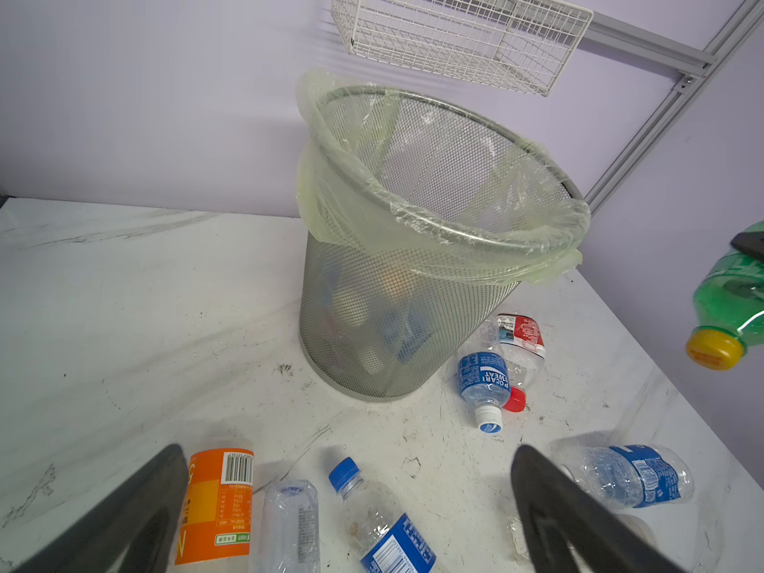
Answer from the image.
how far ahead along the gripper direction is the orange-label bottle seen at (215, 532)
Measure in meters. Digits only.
0.08
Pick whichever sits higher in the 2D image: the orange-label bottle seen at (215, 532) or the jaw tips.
the jaw tips
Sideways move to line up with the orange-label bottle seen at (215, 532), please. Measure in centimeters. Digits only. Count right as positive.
-11
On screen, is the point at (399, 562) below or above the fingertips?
below
